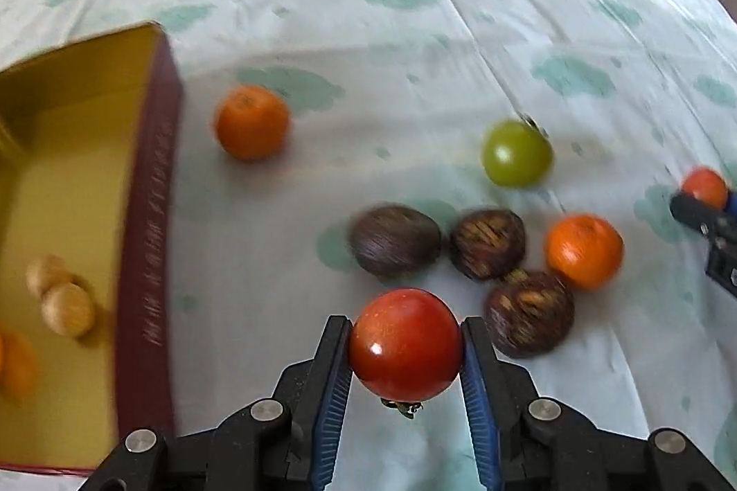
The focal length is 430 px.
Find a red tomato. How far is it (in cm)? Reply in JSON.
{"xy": [406, 344], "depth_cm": 10.2}
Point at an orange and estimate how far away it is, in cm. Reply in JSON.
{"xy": [584, 251], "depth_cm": 18.0}
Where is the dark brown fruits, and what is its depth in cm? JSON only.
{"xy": [490, 244], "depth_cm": 18.3}
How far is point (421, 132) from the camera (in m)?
0.240
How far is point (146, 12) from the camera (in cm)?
28.4
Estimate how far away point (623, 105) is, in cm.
28.2
